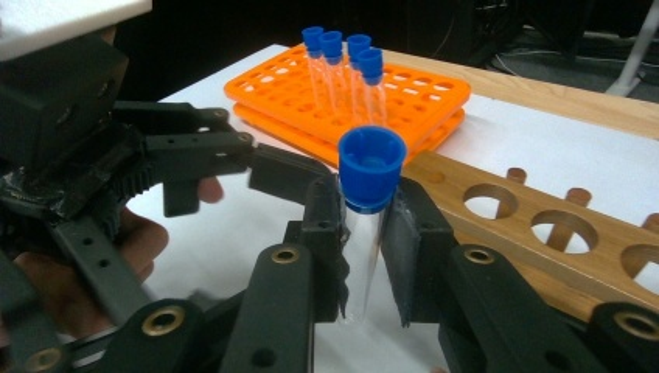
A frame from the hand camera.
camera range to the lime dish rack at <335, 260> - no lime dish rack visible
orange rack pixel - <404, 97>
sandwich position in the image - not visible
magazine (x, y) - not in frame
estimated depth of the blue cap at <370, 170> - 6.9 cm
